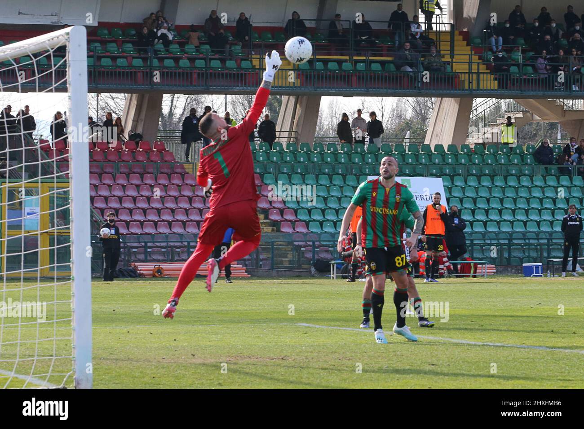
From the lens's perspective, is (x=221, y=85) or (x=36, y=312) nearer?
(x=36, y=312)

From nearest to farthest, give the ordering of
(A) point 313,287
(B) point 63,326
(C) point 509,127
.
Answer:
1. (B) point 63,326
2. (A) point 313,287
3. (C) point 509,127

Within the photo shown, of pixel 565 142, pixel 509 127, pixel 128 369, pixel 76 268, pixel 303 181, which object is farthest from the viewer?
pixel 565 142

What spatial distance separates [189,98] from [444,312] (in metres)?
48.8

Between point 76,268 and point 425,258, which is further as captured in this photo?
point 425,258

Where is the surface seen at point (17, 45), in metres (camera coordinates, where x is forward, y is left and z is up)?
(7.30, 2.29, 1.41)

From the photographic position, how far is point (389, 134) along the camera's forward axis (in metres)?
67.8

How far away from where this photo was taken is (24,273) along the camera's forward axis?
76.4ft

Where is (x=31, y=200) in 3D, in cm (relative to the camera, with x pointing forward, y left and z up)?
(2248, 669, 35)

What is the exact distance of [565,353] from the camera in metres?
8.31

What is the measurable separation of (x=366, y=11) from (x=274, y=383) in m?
31.4

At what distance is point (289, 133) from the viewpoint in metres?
34.5

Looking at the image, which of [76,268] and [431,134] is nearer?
[76,268]

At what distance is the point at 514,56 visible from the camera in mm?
34156

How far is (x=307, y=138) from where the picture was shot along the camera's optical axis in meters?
33.9

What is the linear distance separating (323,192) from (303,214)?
1.15m

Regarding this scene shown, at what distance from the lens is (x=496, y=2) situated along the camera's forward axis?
3722 cm

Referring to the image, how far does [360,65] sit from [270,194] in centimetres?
718

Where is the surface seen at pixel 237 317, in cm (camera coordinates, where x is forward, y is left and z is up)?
(1248, 78, -147)

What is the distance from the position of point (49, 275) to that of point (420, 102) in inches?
1945

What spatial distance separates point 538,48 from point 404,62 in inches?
241

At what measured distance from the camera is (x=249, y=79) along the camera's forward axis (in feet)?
102

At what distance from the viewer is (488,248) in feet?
89.4
